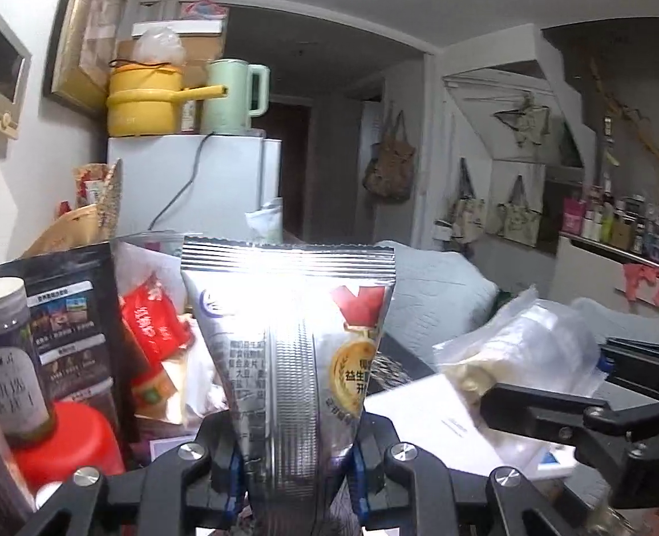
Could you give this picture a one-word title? Clutter
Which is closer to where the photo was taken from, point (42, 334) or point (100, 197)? Point (42, 334)
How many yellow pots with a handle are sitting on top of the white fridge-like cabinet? There is one yellow pot up there.
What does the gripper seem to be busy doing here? Holding a silver packet
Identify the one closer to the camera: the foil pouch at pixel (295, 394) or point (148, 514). Point (148, 514)
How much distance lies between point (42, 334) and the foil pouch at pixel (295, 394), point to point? 0.293 m
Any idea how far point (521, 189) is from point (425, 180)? 0.944 m
